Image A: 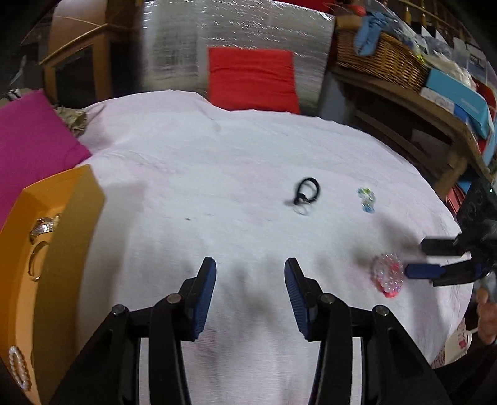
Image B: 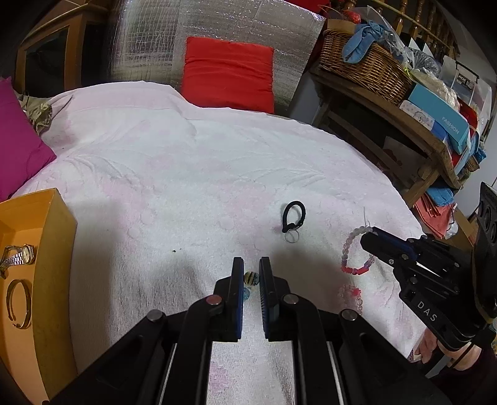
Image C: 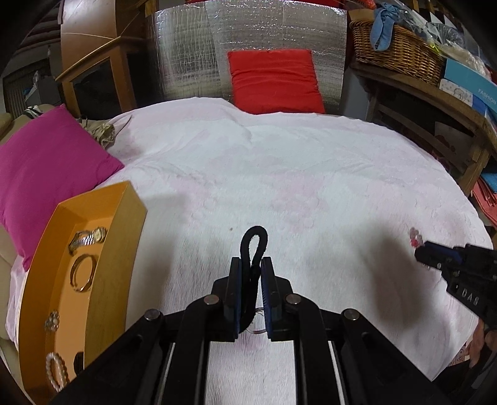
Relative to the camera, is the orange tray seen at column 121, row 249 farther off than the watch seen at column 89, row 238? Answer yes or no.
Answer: no
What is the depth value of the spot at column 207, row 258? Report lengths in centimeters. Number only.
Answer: 21.5
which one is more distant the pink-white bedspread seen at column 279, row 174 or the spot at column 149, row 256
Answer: pink-white bedspread seen at column 279, row 174
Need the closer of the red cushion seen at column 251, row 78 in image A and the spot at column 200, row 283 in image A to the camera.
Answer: spot at column 200, row 283 in image A
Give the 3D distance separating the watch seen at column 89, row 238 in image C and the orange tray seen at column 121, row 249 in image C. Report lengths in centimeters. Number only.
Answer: 11.7
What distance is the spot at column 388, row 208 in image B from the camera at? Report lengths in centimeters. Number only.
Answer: 39.7
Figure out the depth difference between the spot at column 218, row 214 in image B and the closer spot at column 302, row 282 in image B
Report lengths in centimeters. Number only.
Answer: 3.7
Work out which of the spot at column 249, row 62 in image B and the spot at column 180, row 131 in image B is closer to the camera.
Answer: spot at column 180, row 131 in image B
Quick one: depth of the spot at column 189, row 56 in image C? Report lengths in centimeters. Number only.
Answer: 67.7
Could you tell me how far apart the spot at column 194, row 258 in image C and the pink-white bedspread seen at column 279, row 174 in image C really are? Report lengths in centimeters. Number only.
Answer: 19.1
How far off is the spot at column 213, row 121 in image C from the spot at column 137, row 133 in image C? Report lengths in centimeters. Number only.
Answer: 24.3
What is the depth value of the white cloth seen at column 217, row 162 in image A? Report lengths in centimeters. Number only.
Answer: 30.6
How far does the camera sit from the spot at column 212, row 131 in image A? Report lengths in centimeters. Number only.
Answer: 40.6
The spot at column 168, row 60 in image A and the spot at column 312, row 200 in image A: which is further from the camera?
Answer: spot at column 168, row 60 in image A
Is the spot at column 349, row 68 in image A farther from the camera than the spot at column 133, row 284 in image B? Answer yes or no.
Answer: yes
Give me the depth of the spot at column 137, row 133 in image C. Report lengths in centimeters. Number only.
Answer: 47.6
